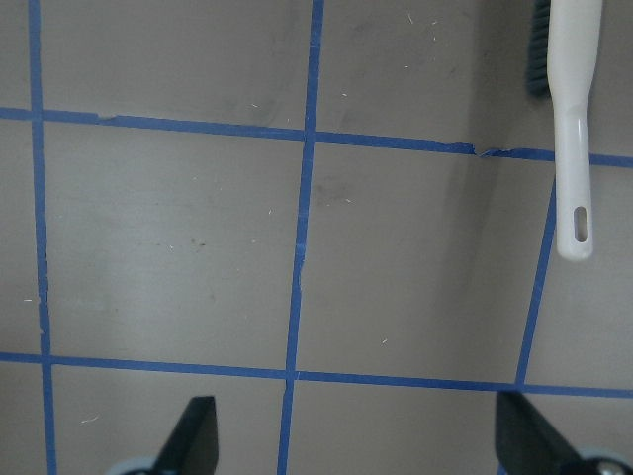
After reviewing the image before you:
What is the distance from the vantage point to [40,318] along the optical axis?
0.45m

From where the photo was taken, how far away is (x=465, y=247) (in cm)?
44.4

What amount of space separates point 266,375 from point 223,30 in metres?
0.33

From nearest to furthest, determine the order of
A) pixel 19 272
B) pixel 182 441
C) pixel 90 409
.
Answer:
1. pixel 182 441
2. pixel 19 272
3. pixel 90 409

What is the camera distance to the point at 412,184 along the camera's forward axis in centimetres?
43.0

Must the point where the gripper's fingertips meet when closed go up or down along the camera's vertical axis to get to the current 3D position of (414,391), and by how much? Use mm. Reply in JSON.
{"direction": "down", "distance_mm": 100}

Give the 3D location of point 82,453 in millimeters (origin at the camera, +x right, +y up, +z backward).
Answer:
(-249, -228, -485)

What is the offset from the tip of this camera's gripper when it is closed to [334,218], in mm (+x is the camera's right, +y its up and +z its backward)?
(4, 78, -275)

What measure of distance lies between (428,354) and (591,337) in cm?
16.8

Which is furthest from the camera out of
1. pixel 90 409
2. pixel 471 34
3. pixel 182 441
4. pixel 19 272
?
pixel 90 409

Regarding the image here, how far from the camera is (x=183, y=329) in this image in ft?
1.50

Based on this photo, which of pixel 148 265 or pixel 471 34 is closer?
pixel 471 34

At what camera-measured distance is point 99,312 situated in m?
0.45

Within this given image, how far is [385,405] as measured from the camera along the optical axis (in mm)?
480

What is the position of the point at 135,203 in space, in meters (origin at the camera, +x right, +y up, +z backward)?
(-0.170, 0.033, -0.428)

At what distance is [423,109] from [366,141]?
0.06m

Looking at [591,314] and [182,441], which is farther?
[591,314]

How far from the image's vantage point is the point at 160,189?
1.397ft

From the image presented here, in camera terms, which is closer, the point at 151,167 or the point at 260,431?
the point at 151,167

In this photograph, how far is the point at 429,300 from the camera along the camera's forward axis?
1.494 ft

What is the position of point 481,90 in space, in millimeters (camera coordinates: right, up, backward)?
(147, 134, -413)

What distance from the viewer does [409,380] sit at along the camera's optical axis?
0.47 m

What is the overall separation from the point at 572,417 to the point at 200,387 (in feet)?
1.29

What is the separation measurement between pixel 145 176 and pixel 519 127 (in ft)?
1.14

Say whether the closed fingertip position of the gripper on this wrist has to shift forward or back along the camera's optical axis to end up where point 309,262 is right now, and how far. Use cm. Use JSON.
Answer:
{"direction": "forward", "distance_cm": 28.4}

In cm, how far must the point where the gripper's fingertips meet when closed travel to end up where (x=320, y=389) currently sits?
32.8

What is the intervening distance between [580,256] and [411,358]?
0.19 m
